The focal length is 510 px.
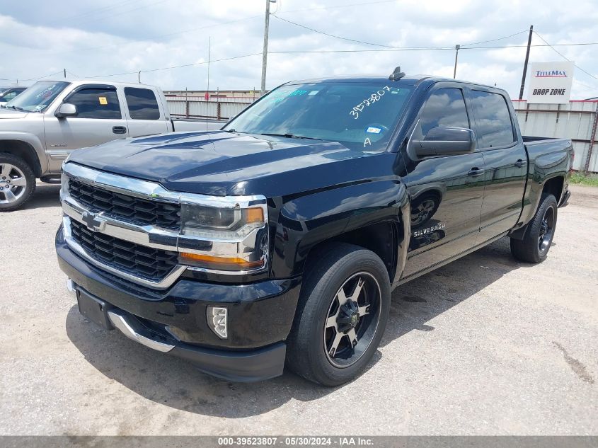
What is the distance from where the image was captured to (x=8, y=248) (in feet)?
17.9

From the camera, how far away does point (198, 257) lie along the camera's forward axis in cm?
252

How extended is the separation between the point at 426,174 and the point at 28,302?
328cm

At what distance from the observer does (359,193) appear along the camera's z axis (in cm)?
301

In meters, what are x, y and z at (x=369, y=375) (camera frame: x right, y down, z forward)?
(0.46, 0.99, 3.33)

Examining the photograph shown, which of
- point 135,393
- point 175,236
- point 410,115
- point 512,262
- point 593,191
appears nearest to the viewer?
point 175,236

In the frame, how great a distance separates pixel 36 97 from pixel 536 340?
7.86 m

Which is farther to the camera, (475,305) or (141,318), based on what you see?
(475,305)

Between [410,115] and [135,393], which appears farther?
[410,115]

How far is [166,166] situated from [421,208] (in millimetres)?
1816

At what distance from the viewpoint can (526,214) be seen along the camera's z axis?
5.48 m

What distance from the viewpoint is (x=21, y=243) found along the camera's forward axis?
5680mm

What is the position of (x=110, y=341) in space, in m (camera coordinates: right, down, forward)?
(-1.31, 0.82, 3.54)

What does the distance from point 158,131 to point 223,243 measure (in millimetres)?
6693

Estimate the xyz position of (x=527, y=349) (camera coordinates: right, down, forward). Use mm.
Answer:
(1719, 947, 3818)

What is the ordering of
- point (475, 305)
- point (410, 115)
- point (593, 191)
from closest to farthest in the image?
point (410, 115) → point (475, 305) → point (593, 191)

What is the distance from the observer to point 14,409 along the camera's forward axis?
274 centimetres

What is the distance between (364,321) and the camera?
3.37m

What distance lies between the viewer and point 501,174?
4.66 meters

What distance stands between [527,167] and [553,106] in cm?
1450

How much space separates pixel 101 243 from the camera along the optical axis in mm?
2969

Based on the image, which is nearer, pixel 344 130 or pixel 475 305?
pixel 344 130

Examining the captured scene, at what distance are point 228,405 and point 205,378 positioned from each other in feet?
1.12
